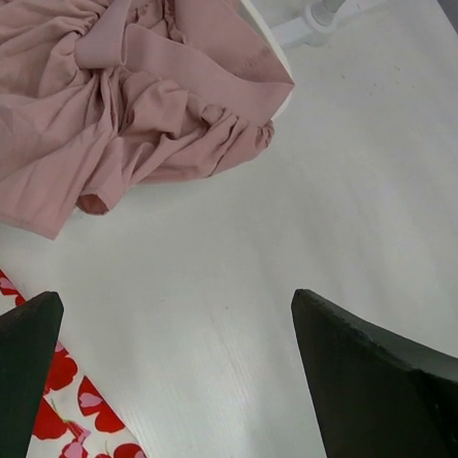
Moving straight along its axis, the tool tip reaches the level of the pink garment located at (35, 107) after 193mm.
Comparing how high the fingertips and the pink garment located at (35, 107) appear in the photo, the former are lower.
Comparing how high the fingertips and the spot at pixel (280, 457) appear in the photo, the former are higher.
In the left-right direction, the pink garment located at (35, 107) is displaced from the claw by 106mm to the left.
